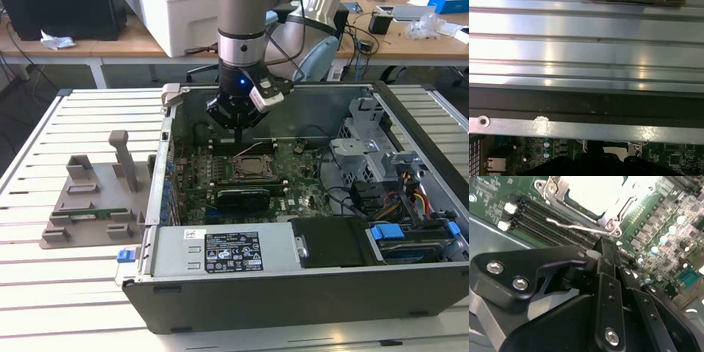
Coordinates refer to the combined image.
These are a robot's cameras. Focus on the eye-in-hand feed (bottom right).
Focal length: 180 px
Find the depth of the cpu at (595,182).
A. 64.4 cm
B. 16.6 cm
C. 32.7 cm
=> B. 16.6 cm
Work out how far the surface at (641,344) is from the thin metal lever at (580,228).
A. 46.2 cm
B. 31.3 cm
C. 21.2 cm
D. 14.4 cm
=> D. 14.4 cm
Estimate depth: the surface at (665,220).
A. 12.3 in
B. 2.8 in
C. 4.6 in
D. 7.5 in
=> D. 7.5 in
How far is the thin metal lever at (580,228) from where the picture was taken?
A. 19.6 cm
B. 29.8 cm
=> A. 19.6 cm
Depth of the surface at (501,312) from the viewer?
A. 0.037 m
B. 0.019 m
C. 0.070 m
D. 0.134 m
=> C. 0.070 m
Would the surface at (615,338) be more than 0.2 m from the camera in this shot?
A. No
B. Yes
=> A. No
